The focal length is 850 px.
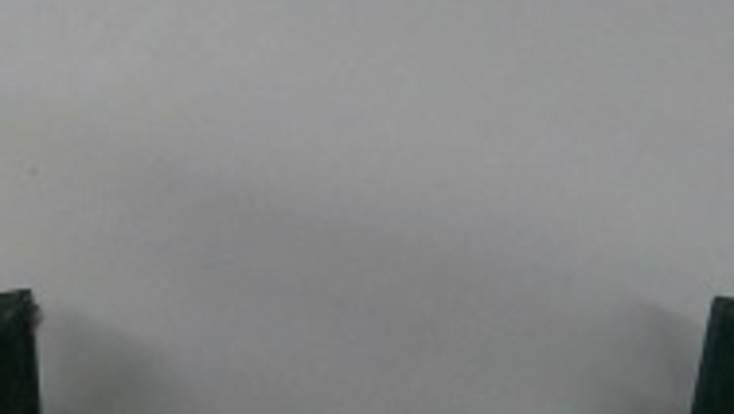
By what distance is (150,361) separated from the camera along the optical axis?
0.105 metres

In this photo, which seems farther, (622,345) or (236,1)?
(236,1)

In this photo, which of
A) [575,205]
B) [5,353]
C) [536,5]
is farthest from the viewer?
[536,5]

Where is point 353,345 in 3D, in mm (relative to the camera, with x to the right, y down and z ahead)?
(-2, 18, 109)

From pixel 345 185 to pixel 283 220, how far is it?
11 mm

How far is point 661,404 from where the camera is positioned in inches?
4.26

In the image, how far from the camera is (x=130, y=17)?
5.45 inches

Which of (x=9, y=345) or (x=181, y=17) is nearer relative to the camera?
(x=9, y=345)

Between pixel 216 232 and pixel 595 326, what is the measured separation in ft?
0.171

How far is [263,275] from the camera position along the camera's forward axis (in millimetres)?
114

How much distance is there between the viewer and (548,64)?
0.458 feet

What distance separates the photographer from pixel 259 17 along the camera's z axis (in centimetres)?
14.1

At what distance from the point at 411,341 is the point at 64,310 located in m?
0.046

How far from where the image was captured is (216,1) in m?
0.142

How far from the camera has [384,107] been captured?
0.132m

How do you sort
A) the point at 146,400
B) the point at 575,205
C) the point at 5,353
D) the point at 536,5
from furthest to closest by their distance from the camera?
the point at 536,5
the point at 575,205
the point at 146,400
the point at 5,353

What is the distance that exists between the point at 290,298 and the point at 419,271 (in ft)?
0.059

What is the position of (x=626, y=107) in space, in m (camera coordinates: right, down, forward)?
(0.039, -0.015, 0.136)

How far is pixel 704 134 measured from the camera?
0.134 m

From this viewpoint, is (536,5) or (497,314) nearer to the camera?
(497,314)

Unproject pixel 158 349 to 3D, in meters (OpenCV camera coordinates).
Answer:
(-0.027, 0.018, 0.106)

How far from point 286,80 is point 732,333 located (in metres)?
0.075

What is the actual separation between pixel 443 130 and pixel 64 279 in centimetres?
5.9
